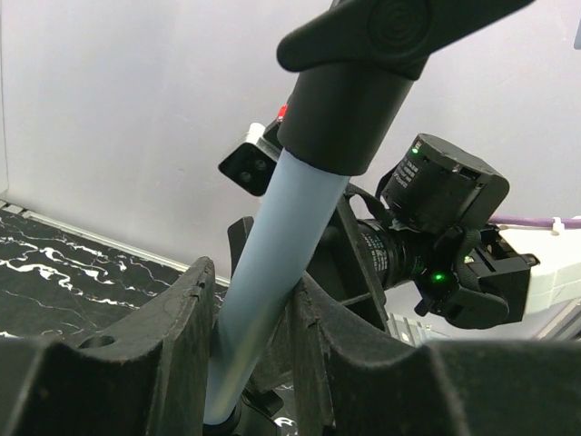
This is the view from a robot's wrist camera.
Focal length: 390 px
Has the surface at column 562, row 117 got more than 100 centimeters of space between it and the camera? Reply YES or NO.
NO
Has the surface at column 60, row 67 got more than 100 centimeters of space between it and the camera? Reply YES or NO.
NO
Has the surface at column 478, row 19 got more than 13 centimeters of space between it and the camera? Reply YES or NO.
NO
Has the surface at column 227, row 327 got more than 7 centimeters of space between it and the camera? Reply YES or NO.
YES
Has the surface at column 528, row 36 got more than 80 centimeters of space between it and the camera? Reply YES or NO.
NO
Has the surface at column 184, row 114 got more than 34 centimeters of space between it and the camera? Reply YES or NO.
YES
